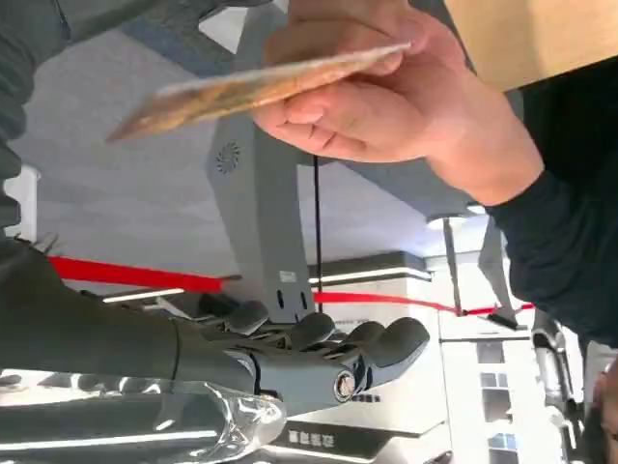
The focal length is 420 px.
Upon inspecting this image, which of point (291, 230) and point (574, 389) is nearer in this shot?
point (291, 230)

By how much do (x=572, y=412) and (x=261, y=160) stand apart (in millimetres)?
1567

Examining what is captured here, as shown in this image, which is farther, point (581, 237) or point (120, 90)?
point (120, 90)

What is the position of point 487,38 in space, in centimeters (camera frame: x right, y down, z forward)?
(16.7, -18.2, 39.4)

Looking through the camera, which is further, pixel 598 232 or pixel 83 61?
pixel 83 61

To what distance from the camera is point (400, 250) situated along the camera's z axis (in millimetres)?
5351

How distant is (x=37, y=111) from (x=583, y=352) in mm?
2472

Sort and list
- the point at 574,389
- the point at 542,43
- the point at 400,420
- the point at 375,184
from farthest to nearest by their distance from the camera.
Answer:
the point at 400,420 → the point at 375,184 → the point at 574,389 → the point at 542,43

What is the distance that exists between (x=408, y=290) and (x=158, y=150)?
3903 mm

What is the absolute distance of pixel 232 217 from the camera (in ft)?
3.807

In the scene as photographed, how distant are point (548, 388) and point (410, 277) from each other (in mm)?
3685

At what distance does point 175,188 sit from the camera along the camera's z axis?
9.422 feet

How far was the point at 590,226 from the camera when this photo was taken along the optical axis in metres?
0.607

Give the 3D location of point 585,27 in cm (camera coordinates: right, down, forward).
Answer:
(25.4, -18.8, 38.7)

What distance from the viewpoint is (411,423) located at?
5234mm

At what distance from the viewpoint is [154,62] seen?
1.549 metres

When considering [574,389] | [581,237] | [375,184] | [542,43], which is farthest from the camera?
[375,184]

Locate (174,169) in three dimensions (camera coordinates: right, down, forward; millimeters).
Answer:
(-829, -382, 2551)

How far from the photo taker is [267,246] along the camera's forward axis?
1.099 meters

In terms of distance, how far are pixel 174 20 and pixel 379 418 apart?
508.4 centimetres

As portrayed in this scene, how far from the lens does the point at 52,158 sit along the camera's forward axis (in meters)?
2.322

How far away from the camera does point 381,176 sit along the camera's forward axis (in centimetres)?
279.4

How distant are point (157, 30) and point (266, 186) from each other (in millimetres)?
708
